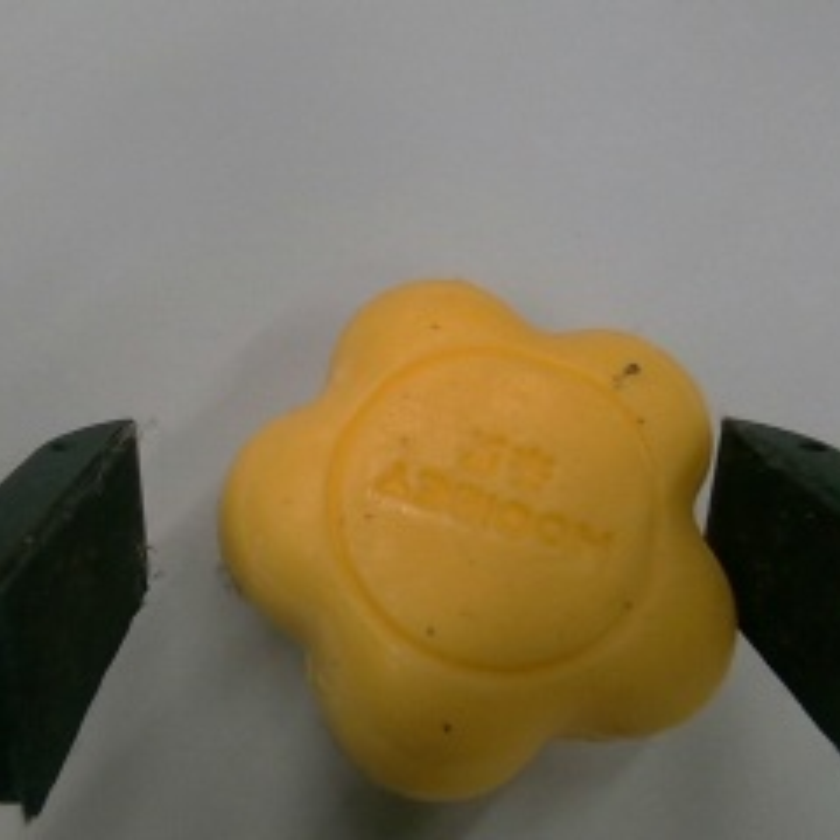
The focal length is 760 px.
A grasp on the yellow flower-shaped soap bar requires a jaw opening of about 2.2 inches.
